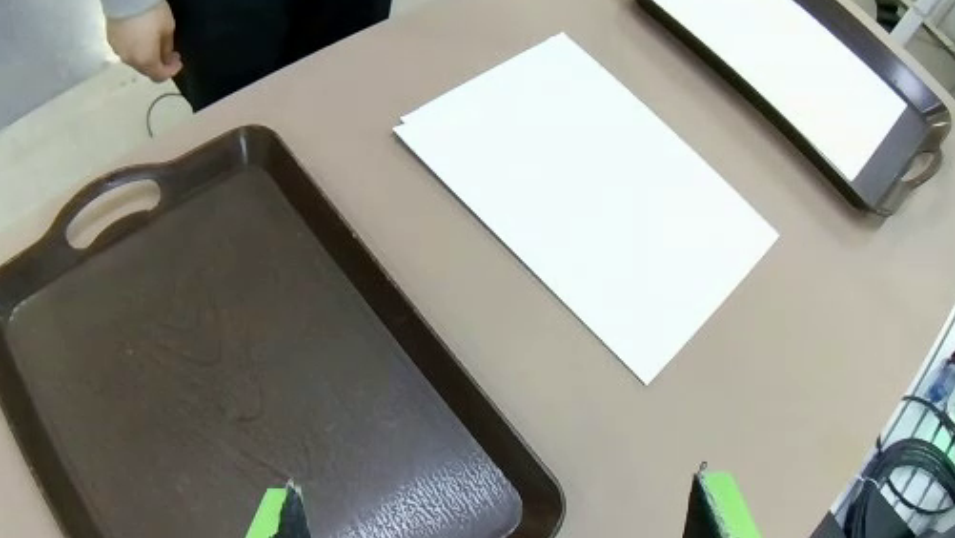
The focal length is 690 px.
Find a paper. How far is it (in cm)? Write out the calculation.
Location: (546, 145)
Opposite edges: (479, 77), (714, 312)
Size in pixels = √((714 - 479)² + (312 - 77)²) = 332 px
Physical size ≈ 29.9 cm
Depth = focal length · physical size / size in pixels = 690 · 29.9 / 332 = 62.1 cm
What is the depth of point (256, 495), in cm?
42.5
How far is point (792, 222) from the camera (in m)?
0.62
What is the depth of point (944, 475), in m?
0.68
